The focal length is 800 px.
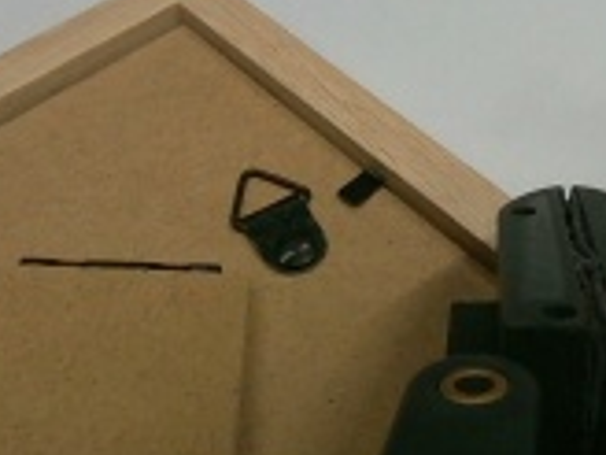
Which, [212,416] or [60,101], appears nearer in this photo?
[212,416]

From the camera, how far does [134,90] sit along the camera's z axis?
0.591ft

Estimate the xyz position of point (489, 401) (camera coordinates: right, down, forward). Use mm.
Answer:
(16, 15, 69)

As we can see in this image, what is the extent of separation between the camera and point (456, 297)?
0.441ft

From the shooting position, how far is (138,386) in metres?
0.125

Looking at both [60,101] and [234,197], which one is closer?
[234,197]

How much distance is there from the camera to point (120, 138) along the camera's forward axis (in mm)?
172

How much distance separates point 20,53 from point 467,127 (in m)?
0.095

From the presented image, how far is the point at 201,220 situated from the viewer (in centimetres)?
15.9

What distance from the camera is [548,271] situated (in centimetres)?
8.5

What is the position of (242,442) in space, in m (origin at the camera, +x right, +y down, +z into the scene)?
(-0.008, 0.030, 0.118)

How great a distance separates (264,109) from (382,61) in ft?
0.094

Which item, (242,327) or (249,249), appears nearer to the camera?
(242,327)

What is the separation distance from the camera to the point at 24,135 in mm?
176

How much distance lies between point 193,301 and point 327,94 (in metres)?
0.055

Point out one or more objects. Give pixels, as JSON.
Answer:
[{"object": "small metal hanger", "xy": [278, 220]}]

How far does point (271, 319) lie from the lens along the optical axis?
135 mm

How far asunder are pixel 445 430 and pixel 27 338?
0.282 feet
